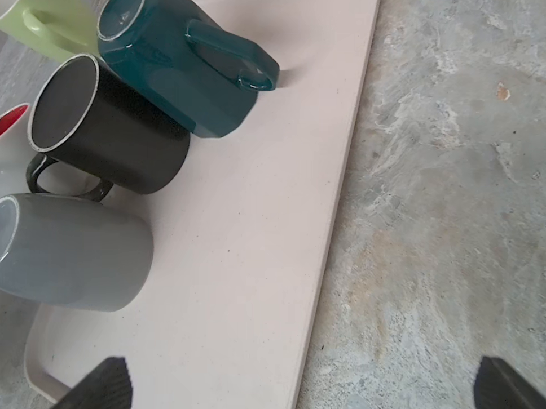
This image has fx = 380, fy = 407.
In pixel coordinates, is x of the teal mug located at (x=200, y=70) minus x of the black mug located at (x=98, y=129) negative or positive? Positive.
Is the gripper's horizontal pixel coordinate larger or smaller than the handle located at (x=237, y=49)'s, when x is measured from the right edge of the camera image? Smaller.
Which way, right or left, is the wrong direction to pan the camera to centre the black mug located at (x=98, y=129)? Right.
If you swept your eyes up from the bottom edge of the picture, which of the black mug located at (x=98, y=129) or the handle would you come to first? The black mug.
